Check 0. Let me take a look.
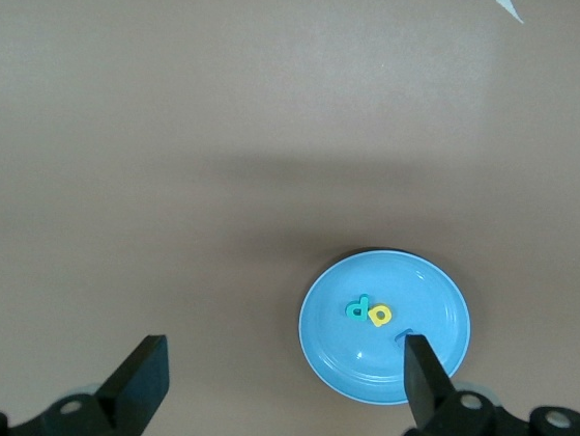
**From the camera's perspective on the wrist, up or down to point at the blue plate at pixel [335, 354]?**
down

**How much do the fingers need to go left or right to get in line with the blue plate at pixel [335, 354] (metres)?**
0.038 m to the right

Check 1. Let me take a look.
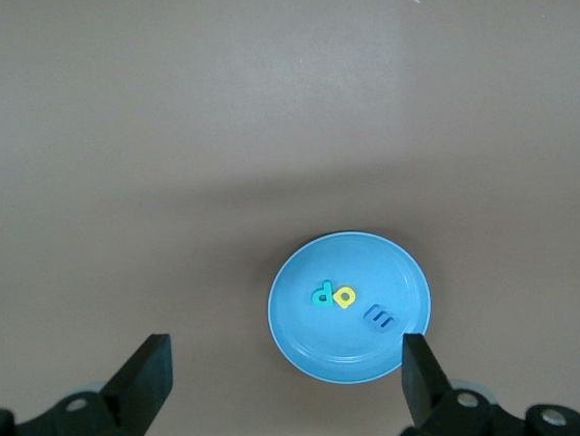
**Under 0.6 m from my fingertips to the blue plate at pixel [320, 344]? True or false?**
true

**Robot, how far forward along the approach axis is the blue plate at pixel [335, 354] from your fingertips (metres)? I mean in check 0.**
0.317 m

